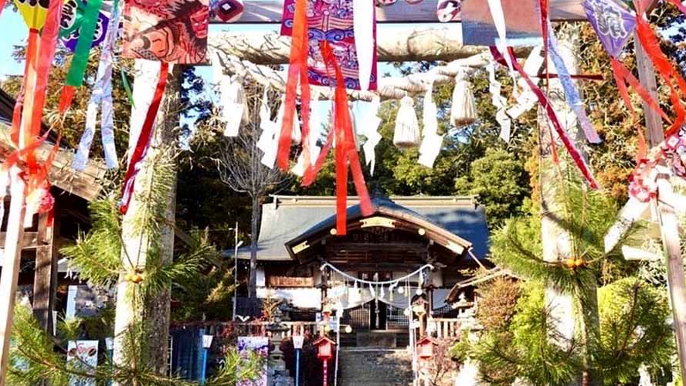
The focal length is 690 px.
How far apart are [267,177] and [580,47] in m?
18.8

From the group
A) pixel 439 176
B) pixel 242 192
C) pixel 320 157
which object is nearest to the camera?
pixel 320 157

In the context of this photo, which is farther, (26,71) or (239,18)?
(239,18)

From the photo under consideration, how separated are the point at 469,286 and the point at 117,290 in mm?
17473

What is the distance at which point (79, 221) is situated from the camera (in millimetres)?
8424

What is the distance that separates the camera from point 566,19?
4423mm

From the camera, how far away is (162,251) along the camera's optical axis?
452 centimetres

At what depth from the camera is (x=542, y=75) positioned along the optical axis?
4.98m

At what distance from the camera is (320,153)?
401cm

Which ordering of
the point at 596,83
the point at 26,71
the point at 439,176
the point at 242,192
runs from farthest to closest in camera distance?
the point at 439,176, the point at 242,192, the point at 596,83, the point at 26,71

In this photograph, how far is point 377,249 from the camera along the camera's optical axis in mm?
21457

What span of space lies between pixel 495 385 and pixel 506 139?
7.27ft

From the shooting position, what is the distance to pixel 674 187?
344cm

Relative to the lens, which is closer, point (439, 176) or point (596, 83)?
point (596, 83)

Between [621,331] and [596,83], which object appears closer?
[621,331]

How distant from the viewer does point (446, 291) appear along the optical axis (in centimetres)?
2141

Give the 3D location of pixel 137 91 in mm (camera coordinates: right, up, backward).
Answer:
(-1453, 718, -4878)

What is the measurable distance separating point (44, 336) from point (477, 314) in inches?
493

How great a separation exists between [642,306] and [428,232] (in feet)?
53.9

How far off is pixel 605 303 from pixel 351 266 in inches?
520

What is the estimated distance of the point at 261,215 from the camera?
26.1 metres

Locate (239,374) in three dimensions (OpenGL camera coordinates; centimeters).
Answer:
(-64, -113, -430)

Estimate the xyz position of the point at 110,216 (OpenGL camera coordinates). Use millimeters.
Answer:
(-1531, -155, -4562)
